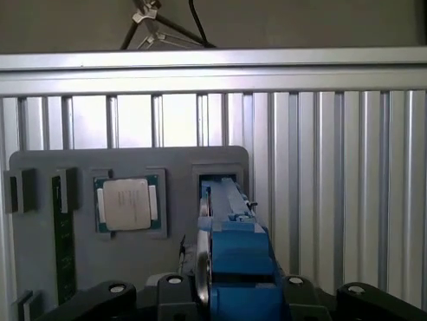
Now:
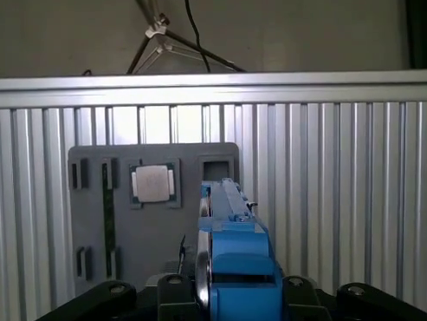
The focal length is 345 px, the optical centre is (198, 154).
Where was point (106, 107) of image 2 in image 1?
[63, 96]
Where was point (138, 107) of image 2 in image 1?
[108, 96]
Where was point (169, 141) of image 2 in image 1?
[151, 145]
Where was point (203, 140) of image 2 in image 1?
[199, 144]
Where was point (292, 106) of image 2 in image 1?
[322, 96]
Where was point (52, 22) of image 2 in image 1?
[31, 9]
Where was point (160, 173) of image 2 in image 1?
[138, 190]
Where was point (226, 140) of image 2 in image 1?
[231, 143]
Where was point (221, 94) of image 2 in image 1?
[224, 78]
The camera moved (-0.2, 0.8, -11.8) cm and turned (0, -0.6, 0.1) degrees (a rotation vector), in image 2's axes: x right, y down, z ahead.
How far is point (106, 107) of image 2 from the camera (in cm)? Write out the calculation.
In image 1: (63, 96)
Lens distortion: small
Corrected for the turn = (63, 96) rotated by (0, 0.6, -0.1) degrees = (67, 96)
Disparity in x = 67 − 106 = -39 px
Pixels from centre = 67 − 198 = -131 px
Depth = (focal length × move right − pixels from centre × move ahead) / disparity = (345 × (-0.2) − (-131) × (-11.8)) / (-39) = (-69 − 1545.8) / (-39) = -1614.8 / (-39) = 41.4 cm
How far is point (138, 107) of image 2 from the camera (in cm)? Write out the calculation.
In image 1: (108, 96)
Lens distortion: small
Corrected for the turn = (108, 96) rotated by (0, 0.6, -0.1) degrees = (112, 96)
Disparity in x = 112 − 138 = -26 px
Pixels from centre = 112 − 198 = -86 px
Depth = (focal length × move right − pixels from centre × move ahead) / disparity = (345 × (-0.2) − (-86) × (-11.8)) / (-26) = (-69 − 1014.8) / (-26) = -1083.8 / (-26) = 41.7 cm
